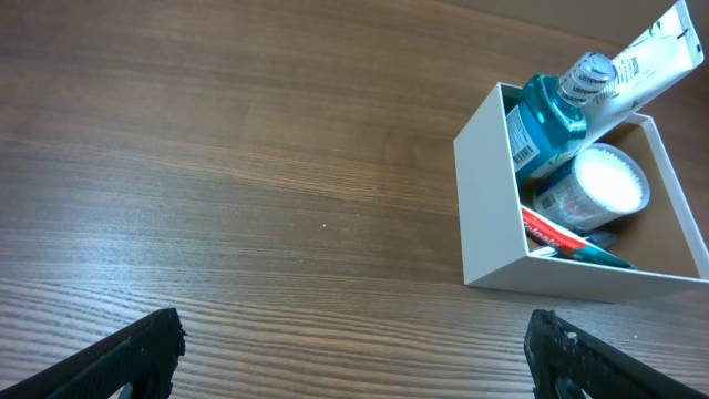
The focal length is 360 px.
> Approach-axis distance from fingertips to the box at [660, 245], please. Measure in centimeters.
About 22.5 cm
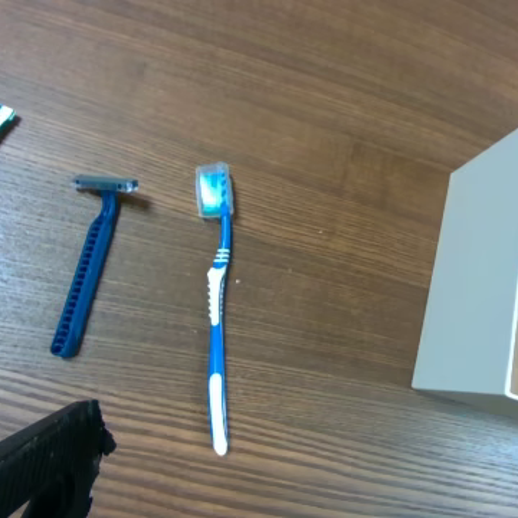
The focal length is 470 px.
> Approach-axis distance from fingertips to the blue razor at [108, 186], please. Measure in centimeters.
About 21.1 cm
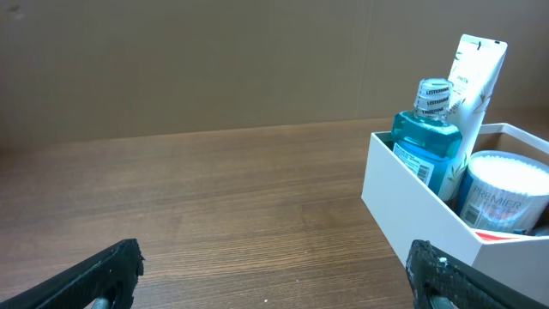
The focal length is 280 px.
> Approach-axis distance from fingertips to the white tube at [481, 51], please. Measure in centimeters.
About 21.9 cm
